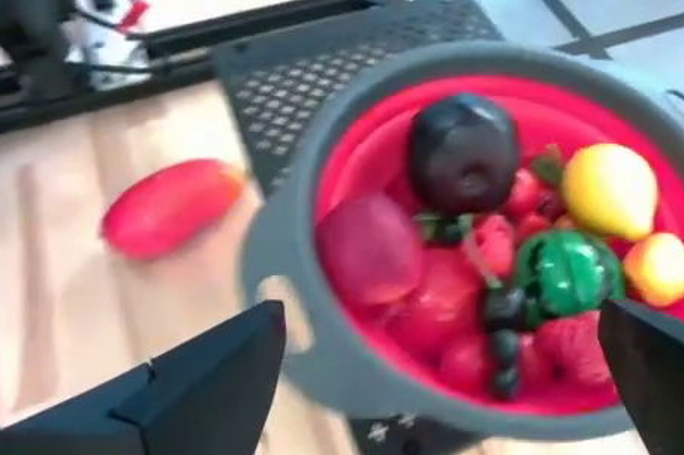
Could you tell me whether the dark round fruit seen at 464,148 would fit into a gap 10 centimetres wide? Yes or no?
Yes.

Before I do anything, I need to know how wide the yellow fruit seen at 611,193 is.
4.5 centimetres.

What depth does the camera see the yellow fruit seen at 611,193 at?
23.3 centimetres.

